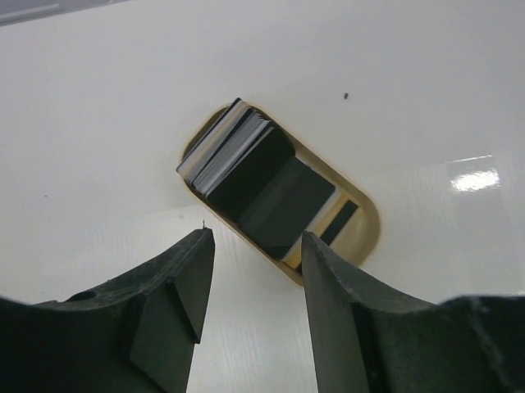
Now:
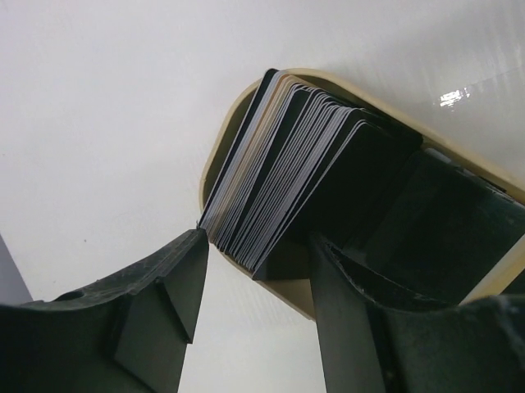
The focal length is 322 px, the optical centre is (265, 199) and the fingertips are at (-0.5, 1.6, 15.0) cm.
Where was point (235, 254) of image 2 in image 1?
[196, 185]
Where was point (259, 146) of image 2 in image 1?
[225, 130]
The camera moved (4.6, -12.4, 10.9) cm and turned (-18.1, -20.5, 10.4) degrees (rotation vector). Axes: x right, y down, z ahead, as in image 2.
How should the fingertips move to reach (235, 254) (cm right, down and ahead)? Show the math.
Same point in image 1: (196, 185)
Lens distortion: small
Without the rotation = (196, 185) rotated by (18.1, 20.5, -10.4) degrees = (301, 81)
Shift in y = 81 − 254 = -173 px
Pixels from centre = 81 − 199 = -118 px
Depth = (focal length × move down − pixels from centre × move ahead) ÷ shift = (322 × (-12.4) − (-118) × 10.9) ÷ (-173) = (-3992.8 − (-1286.2)) ÷ (-173) = -2706.6 ÷ (-173) = 15.6 cm
Right of the camera = (x − centre x) × depth ÷ focal length = (235 − 265) × 15.6 ÷ 322 = -1.5 cm
Down from the camera = (y − centre y) × depth ÷ focal length = (254 − 199) × 15.6 ÷ 322 = 2.7 cm
From the fingertips = (right, down, depth) − fingertips = (-1.5, 2.7, 15.6) − (-0.5, 1.6, 15.0) = (-1.0, 1.1, 0.6) cm
Would closing now pinch that exact spot? maybe
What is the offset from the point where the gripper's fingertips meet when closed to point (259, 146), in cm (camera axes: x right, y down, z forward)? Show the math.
Same point in image 1: (225, 130)
Lens distortion: small
Without the rotation = (225, 130) rotated by (18.1, 20.5, -10.4) degrees = (320, 8)
Shift in y = 8 − 146 = -138 px
Pixels from centre = 8 − 199 = -191 px
Depth = (focal length × move down − pixels from centre × move ahead) ÷ shift = (322 × (-12.4) − (-191) × 10.9) ÷ (-138) = (-3992.8 − (-2081.9)) ÷ (-138) = -1910.9 ÷ (-138) = 13.8 cm
Right of the camera = (x − centre x) × depth ÷ focal length = (259 − 265) × 13.8 ÷ 322 = -0.3 cm
Down from the camera = (y − centre y) × depth ÷ focal length = (146 − 199) × 13.8 ÷ 322 = -2.3 cm
From the fingertips = (right, down, depth) − fingertips = (-0.3, -2.3, 13.8) − (-0.5, 1.6, 15.0) = (0.2, -3.9, -1.2) cm
Would closing now pinch that exact spot? no
